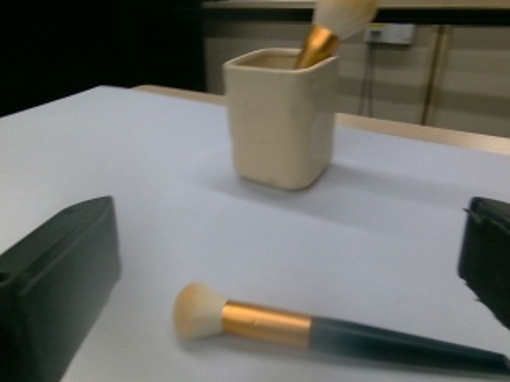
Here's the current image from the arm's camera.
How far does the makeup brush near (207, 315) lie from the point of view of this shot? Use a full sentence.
The makeup brush near (207, 315) is at a depth of 18.7 centimetres.
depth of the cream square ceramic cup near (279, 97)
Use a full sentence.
In this image, the depth of the cream square ceramic cup near (279, 97) is roughly 27.5 centimetres.
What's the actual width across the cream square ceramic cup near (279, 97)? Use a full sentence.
The real width of the cream square ceramic cup near (279, 97) is roughly 9.4 centimetres.
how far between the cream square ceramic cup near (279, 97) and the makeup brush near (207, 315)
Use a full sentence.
In the real scene, the cream square ceramic cup near (279, 97) and the makeup brush near (207, 315) are separated by 16.8 centimetres, point to point.
